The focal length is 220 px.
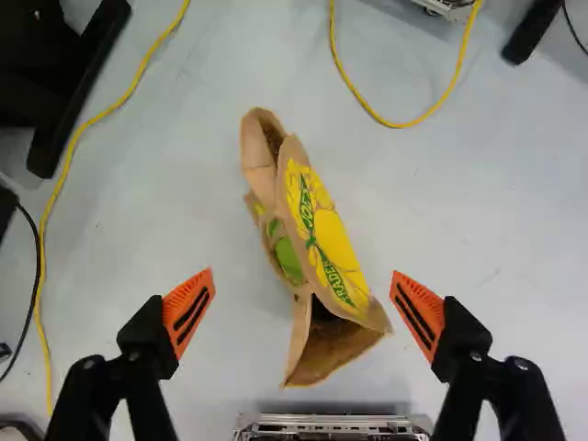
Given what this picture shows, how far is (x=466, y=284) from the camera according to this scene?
64.9 centimetres

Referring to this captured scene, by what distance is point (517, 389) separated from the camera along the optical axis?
90 mm

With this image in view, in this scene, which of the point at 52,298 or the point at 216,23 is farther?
the point at 52,298

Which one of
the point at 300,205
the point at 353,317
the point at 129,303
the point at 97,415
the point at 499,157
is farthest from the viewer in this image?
the point at 129,303

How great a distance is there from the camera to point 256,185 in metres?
0.377

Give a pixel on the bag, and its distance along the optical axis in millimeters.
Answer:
[323,242], 479 millimeters

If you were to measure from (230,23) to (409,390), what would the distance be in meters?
1.233

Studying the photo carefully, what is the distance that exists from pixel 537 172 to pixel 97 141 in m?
1.321

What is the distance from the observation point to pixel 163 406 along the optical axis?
86 mm

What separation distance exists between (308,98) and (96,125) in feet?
2.160

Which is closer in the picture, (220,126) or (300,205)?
(300,205)

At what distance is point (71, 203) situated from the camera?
68.2 centimetres

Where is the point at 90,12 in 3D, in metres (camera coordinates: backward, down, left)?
(-0.649, -0.700, 0.679)

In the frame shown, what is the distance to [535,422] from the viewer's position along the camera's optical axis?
0.250ft

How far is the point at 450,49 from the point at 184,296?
2.869 feet

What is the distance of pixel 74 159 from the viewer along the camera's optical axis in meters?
0.672

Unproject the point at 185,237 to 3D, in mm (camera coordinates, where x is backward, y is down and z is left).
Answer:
(-676, 22, 361)

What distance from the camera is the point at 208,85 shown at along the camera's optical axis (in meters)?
0.643

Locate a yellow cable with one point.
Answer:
(64,175)
